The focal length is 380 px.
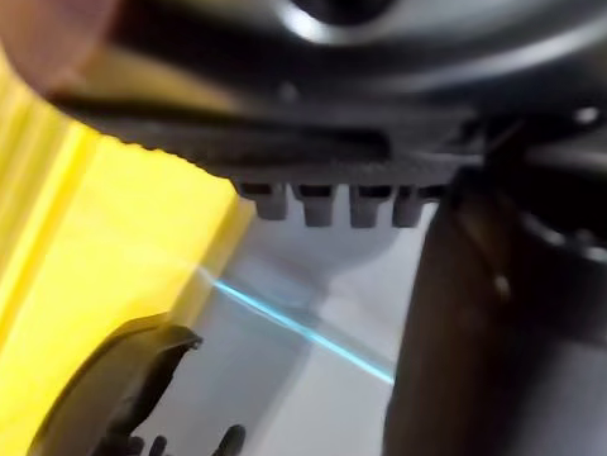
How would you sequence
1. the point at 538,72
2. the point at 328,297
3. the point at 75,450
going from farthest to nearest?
the point at 328,297 > the point at 75,450 > the point at 538,72

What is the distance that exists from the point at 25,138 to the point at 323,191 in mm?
137

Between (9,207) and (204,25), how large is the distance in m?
0.17

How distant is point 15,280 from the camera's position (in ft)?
0.65

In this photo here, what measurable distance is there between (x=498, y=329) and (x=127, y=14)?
0.192 feet

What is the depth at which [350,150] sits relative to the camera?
62mm

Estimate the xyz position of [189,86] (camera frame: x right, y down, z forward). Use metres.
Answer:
(-0.014, -0.018, 0.052)

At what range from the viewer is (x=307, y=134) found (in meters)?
0.06

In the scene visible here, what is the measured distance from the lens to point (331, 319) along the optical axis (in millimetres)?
747

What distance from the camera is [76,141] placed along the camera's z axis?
18.7 cm

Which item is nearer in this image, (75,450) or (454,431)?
(454,431)

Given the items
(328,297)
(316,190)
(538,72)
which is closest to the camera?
(538,72)

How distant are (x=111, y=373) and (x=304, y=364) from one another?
1.578 ft

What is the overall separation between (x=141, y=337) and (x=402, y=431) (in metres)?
0.35

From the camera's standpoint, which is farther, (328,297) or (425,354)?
(328,297)

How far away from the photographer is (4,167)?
172 mm

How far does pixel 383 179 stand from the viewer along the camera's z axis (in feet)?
0.25

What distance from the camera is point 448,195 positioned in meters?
0.06

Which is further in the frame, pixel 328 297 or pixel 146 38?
pixel 328 297

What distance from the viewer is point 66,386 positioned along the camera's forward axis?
0.33m

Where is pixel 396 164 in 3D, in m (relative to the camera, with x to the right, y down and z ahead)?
(0.016, -0.011, 0.065)

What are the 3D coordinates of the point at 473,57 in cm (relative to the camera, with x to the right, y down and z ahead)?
(2.0, -2.0, 4.3)
